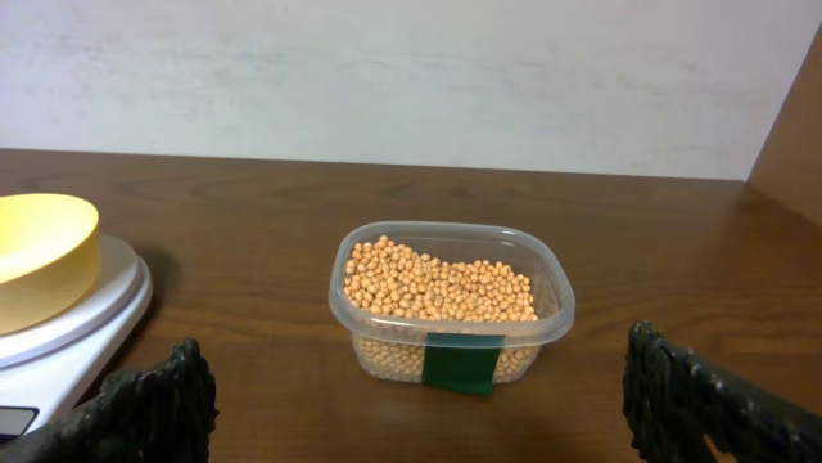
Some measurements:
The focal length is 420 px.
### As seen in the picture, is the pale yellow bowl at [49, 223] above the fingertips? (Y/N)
Y.

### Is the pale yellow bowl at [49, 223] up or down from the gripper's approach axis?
Move down.

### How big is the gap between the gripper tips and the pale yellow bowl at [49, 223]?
Distance is 349mm.

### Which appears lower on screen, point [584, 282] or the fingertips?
In the 2D image, the fingertips appear lower than point [584, 282].

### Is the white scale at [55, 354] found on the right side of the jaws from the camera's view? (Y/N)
N

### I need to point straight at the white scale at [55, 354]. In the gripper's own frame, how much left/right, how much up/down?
Shift 228mm left and 113mm down.

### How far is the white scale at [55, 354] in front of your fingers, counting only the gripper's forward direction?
136mm from the fingertips.

